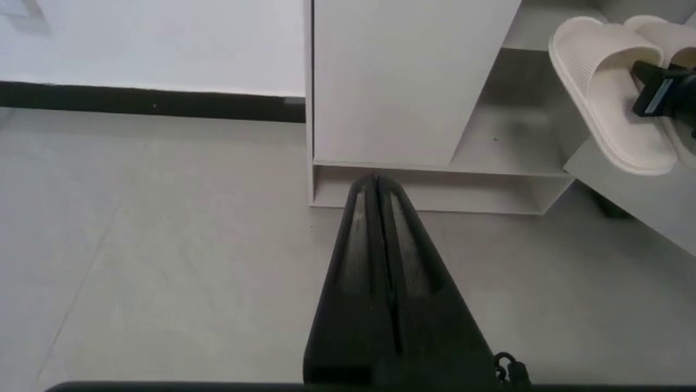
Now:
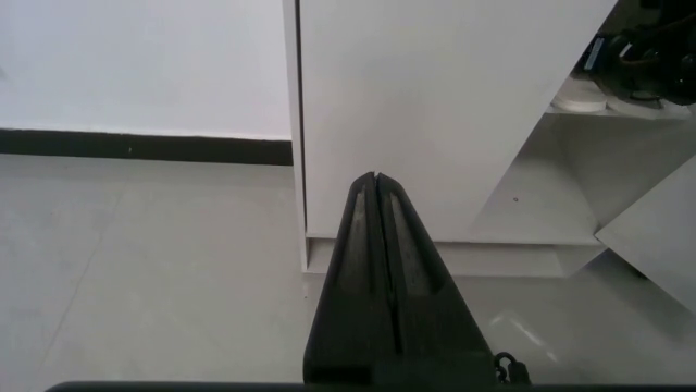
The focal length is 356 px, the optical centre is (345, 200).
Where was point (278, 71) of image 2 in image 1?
[289, 29]
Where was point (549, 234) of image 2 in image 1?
[522, 165]
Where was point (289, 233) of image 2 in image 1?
[298, 176]
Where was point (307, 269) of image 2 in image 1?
[313, 202]
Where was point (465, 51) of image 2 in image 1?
out of view
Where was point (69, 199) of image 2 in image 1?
[101, 148]
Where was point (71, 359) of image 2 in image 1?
[113, 272]
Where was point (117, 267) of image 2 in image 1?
[148, 201]
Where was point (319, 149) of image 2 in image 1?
[328, 72]
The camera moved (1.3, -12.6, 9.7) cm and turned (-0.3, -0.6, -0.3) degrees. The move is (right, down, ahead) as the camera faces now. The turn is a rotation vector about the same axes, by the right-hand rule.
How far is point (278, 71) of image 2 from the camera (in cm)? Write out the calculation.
Same point in image 1: (289, 29)
Lens distortion: small
Without the rotation = (289, 29) rotated by (0.3, 0.6, 0.3) degrees = (294, 27)
Disparity in y = 27 − 71 = -44 px
Pixels from centre = 27 − 200 = -173 px
Depth = (focal length × move down − pixels from centre × move ahead) ÷ disparity = (356 × (-12.6) − (-173) × 9.7) ÷ (-44) = (-4485.6 − (-1678.1)) ÷ (-44) = -2807.5 ÷ (-44) = 63.8 cm
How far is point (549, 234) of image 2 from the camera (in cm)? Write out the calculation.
Same point in image 1: (522, 165)
Lens distortion: small
Without the rotation = (522, 165) rotated by (0.3, 0.6, 0.3) degrees = (527, 164)
Disparity in y = 164 − 234 = -70 px
Pixels from centre = 164 − 200 = -36 px
Depth = (focal length × move down − pixels from centre × move ahead) ÷ disparity = (356 × (-12.6) − (-36) × 9.7) ÷ (-70) = (-4485.6 − (-349.2)) ÷ (-70) = -4136.4 ÷ (-70) = 59.1 cm
